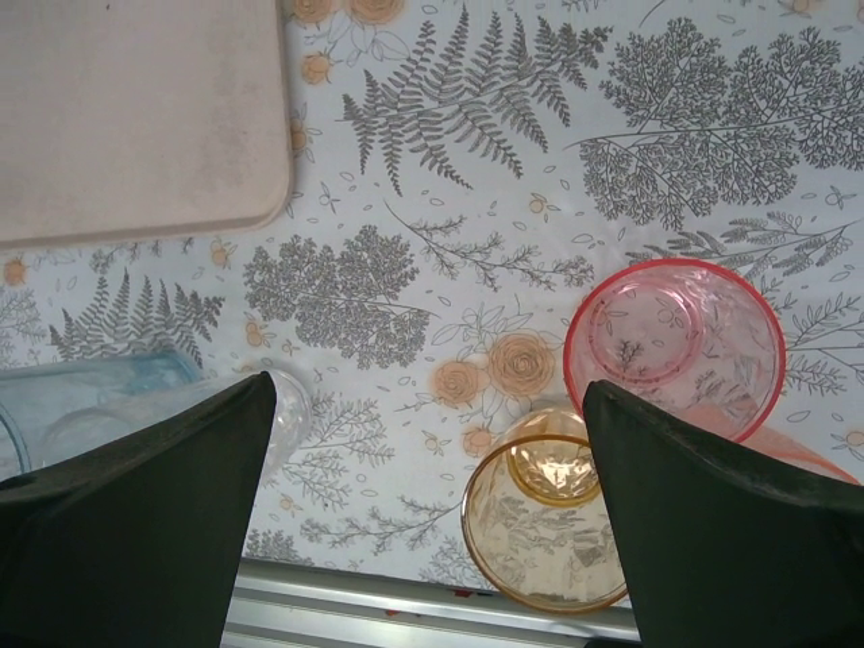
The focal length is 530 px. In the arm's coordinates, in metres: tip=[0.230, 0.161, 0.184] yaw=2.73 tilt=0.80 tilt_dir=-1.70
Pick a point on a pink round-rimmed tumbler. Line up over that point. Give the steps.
Pink round-rimmed tumbler: pixel (679, 331)
Spot straight below the gripper: (512, 323)
Gap right in the image ~ 0.092 m
Gap up in the image ~ -0.001 m
Image right, in the arm's axes = (cos(yaw), sin(yaw)) = (cos(2.73), sin(2.73)) = (-0.916, 0.400)
Image up, in the arm's axes = (-sin(yaw), cos(yaw)) = (-0.400, -0.916)
Move = gap right * image right + gap up * image up = 0.092 * (-0.916, 0.400) + (-0.001) * (-0.400, -0.916) = (-0.084, 0.038) m
New position = tip + move = (0.230, 0.161) + (-0.084, 0.038) = (0.146, 0.199) m
Length of the move = sqrt((-0.084)**2 + 0.038**2) = 0.092 m
Lined up already (within 0.02 m)? 0.092 >= 0.02, so no
